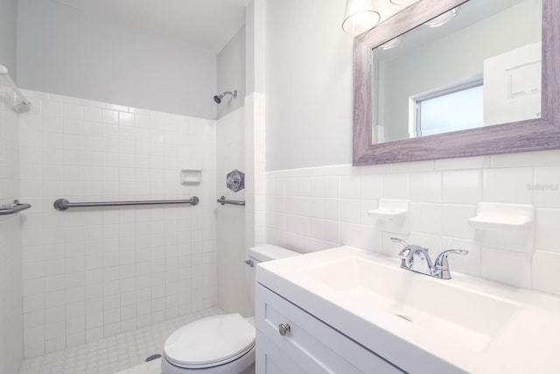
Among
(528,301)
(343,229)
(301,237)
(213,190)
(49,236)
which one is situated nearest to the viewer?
(528,301)

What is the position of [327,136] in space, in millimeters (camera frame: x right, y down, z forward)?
(235, -251, 1151)

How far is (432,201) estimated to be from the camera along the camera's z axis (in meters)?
0.77

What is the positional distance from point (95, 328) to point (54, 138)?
134 centimetres

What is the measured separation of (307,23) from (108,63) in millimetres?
1499

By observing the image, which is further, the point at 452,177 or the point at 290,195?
the point at 290,195

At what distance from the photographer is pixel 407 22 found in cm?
84

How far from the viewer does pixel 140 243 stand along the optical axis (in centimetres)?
184

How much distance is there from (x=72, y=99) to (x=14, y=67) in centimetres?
29

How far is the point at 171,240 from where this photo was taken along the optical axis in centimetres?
196

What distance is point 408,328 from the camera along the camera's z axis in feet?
1.43

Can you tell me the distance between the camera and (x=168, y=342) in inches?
42.0

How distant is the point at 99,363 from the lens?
4.86 feet

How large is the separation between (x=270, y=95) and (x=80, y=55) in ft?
4.52

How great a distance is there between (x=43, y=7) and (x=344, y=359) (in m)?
2.49

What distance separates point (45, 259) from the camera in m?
1.53

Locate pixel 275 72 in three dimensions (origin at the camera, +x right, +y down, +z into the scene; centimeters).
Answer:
(-3, -73, 150)

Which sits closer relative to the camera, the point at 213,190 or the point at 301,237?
the point at 301,237

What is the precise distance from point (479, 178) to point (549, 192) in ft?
0.46

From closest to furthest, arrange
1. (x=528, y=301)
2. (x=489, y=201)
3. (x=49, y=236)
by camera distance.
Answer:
(x=528, y=301)
(x=489, y=201)
(x=49, y=236)

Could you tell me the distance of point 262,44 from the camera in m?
1.58

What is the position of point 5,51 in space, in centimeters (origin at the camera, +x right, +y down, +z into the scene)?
(-149, -74, 127)
